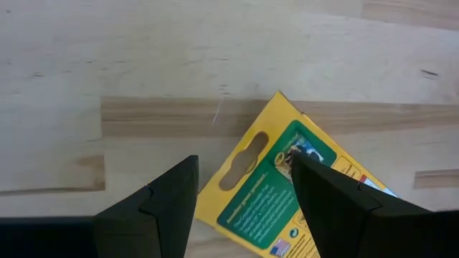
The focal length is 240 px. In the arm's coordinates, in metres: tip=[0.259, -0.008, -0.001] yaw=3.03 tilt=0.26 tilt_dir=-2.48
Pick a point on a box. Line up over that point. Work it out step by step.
Box: at (252, 211)
Going straight down, the gripper lands at: (250, 167)
Error right in the picture ~ 0.002 m
Error up in the picture ~ -0.023 m
Picture right, in the arm's axes = (cos(yaw), sin(yaw)) = (cos(3.03), sin(3.03)) = (-0.994, 0.111)
Picture up, in the arm's axes = (-sin(yaw), cos(yaw)) = (-0.111, -0.994)
Move = error right * picture right + error up * picture up = 0.002 * (-0.994, 0.111) + (-0.023) * (-0.111, -0.994) = (0.001, 0.023) m
New position = tip + move = (0.259, -0.008) + (0.001, 0.023) = (0.260, 0.015) m
Distance to move = sqrt(0.001**2 + 0.023**2) = 0.023 m
Lined up to begin with (within 0.02 m)? 0.023 >= 0.02, so no
